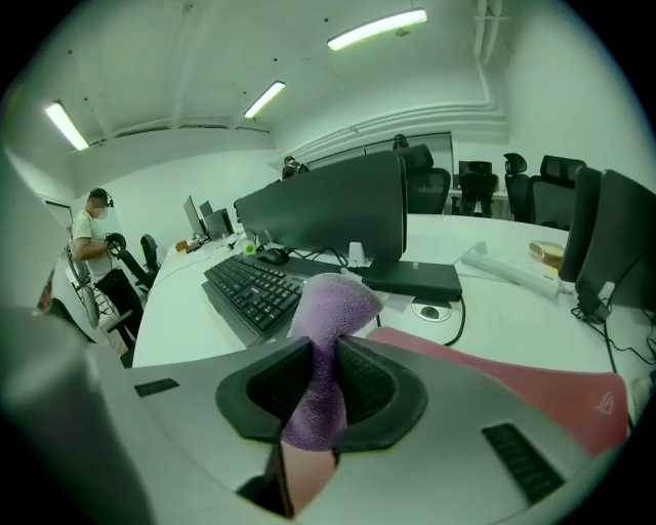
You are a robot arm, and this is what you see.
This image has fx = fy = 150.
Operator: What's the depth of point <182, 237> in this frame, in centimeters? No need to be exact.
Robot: Approx. 253cm.
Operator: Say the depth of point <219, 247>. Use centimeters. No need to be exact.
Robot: Approx. 93cm.
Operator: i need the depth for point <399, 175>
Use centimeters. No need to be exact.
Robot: Approx. 26cm.
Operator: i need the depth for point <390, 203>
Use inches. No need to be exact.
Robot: Approx. 11in.
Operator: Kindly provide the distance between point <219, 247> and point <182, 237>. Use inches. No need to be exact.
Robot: Approx. 110in.
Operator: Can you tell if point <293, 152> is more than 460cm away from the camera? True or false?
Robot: False.
